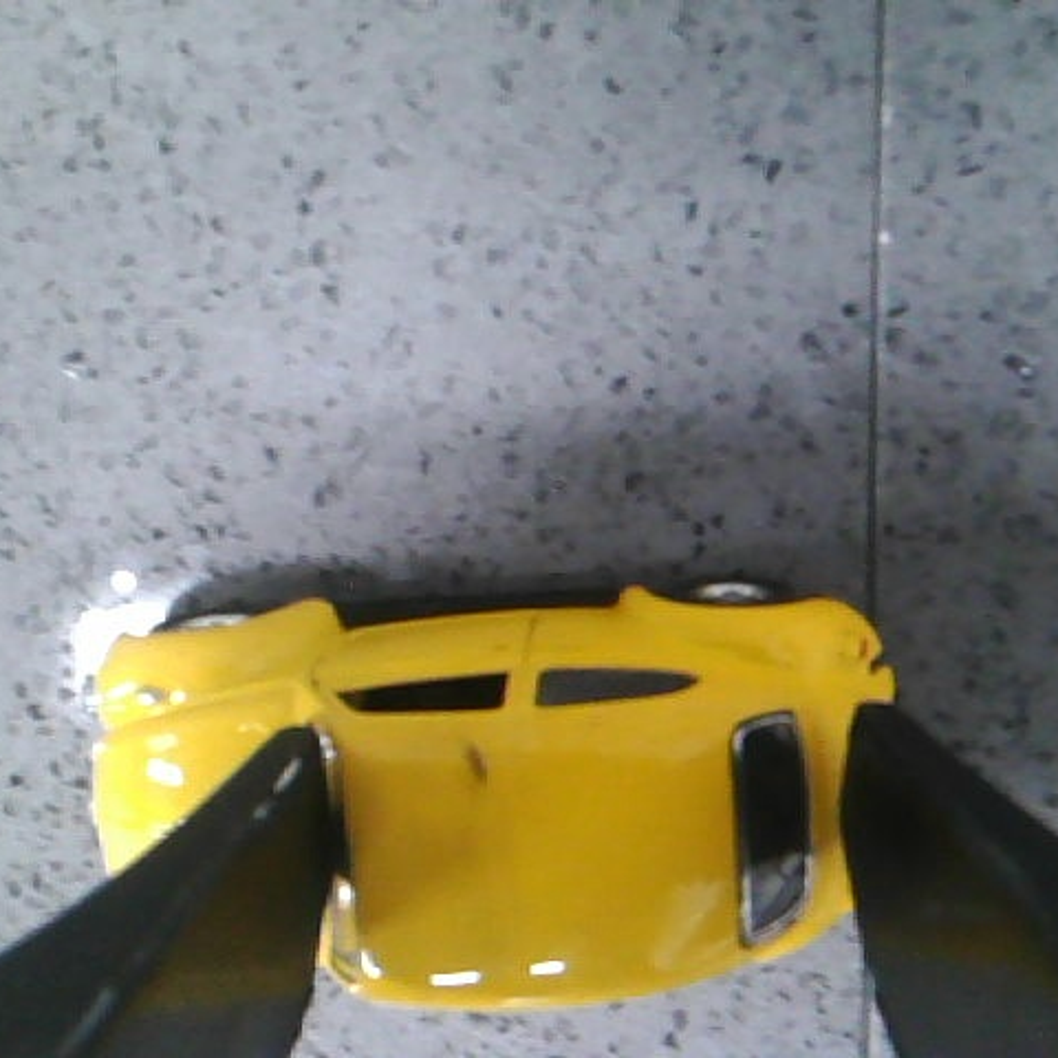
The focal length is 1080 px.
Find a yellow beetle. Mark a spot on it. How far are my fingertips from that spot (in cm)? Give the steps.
Where the fingertips would meet: pixel (605, 801), depth ≈ 11.7 cm
Yellow beetle: pixel (587, 794), depth ≈ 11.3 cm
Ahead = object depth - fingertip depth = 11.3 - 11.7 = -0.4 cm
Right of the fingertips ≈ -0.2 cm
Down from the fingertips ≈ -0.2 cm
Straight-line distance = sqrt(ahead^2 + right^2 + down^2) = sqrt((-0.4)^2 + (-0.2)^2 + (-0.2)^2) = 0.5 cm
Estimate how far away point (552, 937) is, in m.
0.113
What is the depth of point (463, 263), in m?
0.147
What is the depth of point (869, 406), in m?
0.148
